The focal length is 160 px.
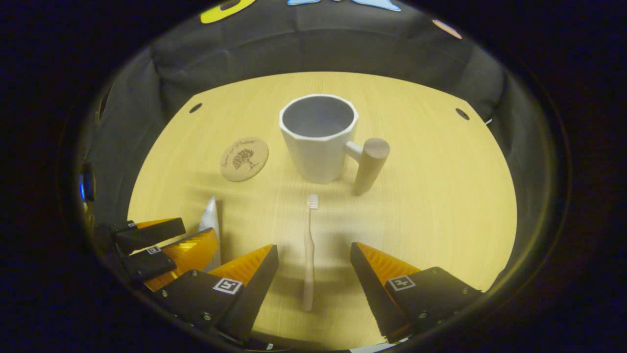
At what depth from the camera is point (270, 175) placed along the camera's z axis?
0.239m

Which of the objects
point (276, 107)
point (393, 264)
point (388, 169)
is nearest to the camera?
point (393, 264)

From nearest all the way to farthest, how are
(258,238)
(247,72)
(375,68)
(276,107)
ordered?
(258,238)
(276,107)
(375,68)
(247,72)

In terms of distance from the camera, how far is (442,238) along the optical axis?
0.167 m

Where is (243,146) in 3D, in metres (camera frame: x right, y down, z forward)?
(-0.130, -0.072, 0.266)

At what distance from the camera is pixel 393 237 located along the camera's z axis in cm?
18.2

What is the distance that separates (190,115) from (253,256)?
20.77 inches

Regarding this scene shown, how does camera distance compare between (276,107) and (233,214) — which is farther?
(276,107)

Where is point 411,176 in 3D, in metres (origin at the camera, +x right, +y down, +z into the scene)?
(0.154, -0.007, 0.217)

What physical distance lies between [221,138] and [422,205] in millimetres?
397

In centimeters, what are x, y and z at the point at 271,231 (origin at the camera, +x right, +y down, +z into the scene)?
(-5.8, 7.8, 20.0)

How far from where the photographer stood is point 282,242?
19.2cm

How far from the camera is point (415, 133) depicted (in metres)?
0.255

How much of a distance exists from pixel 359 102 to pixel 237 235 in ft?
1.230

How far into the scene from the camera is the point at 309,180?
0.733ft

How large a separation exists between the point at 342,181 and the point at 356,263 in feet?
0.427

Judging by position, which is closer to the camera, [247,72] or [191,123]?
[191,123]

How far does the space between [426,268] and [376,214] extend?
13.2cm

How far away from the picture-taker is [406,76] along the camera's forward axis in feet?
1.193

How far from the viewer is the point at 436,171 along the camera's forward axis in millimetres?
214

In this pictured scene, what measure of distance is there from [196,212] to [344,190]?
254 mm

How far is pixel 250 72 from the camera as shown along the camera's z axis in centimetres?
43.4

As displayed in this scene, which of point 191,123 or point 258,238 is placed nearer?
point 258,238
